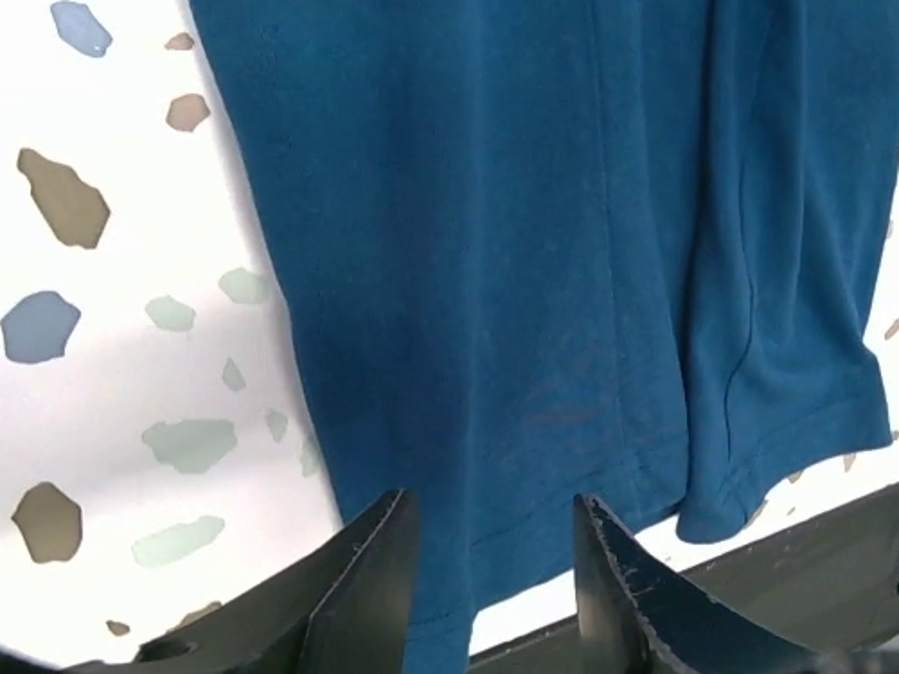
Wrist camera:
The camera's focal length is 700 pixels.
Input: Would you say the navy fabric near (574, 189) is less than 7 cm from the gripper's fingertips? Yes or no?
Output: no
